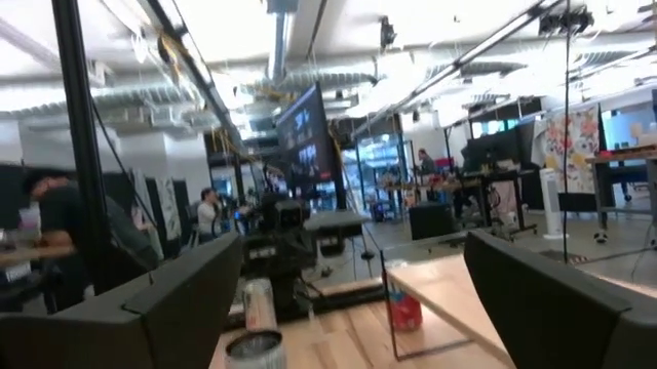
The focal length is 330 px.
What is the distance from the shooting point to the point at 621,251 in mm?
3067

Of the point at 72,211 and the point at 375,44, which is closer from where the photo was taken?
the point at 72,211

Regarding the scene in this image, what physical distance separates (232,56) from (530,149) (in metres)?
3.763

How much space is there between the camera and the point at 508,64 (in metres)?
4.613

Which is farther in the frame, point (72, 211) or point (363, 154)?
point (363, 154)

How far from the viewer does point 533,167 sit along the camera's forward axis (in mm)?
4071

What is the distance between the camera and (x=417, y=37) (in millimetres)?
3895

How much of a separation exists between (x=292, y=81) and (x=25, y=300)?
12.592 feet

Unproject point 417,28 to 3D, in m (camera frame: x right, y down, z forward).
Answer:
(1.005, -1.766, 3.675)

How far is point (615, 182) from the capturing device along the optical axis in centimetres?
363.1

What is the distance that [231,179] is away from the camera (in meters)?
4.593

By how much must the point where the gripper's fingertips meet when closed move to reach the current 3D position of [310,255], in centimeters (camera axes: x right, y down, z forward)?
(-3.9, 10.2, 48.2)

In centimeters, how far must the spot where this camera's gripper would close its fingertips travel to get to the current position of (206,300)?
5.0

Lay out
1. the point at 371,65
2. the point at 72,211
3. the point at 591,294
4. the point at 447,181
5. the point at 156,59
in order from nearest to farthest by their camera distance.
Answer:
the point at 591,294 → the point at 72,211 → the point at 156,59 → the point at 371,65 → the point at 447,181

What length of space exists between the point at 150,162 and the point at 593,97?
20.480 feet

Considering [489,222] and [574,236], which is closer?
[574,236]

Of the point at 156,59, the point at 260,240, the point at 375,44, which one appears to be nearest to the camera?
the point at 260,240

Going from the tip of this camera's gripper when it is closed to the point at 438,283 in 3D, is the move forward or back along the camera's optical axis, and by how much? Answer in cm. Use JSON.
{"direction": "forward", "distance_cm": 32.5}

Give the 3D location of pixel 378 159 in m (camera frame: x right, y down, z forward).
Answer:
(0.754, -0.410, 4.878)

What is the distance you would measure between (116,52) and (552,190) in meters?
5.158

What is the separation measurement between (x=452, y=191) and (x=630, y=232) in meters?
1.943

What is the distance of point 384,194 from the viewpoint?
4854 millimetres

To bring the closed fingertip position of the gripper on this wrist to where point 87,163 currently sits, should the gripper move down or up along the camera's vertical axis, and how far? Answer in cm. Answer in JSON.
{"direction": "up", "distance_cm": 6.8}

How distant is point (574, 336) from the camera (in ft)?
0.219

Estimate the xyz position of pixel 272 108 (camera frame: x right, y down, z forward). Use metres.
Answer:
(-0.755, -1.112, 4.675)

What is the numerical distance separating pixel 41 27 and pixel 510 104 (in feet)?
18.241

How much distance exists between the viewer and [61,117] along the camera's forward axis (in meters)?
3.931
